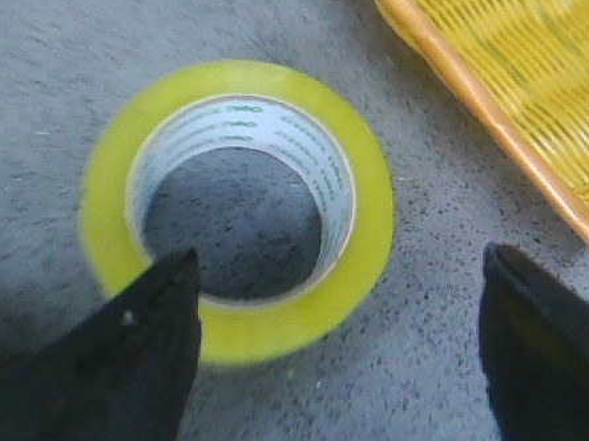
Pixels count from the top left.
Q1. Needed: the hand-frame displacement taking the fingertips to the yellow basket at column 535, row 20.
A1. 10.4 centimetres right, 1.1 centimetres up, 24.0 centimetres forward

